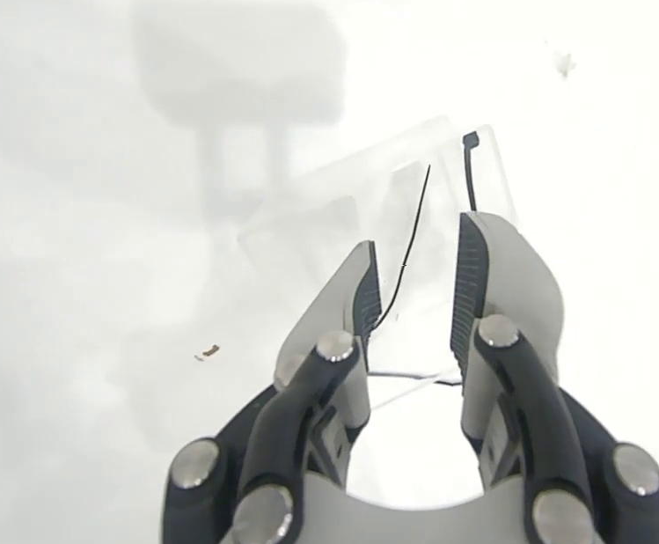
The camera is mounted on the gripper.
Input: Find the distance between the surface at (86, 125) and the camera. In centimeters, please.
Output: 16.0 cm
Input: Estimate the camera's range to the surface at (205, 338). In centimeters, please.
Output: 20.0 cm
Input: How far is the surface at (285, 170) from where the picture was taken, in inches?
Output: 6.5 in
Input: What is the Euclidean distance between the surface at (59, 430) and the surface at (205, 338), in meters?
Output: 0.079 m
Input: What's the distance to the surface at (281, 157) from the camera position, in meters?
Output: 0.163 m
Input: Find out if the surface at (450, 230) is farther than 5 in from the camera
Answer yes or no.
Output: yes
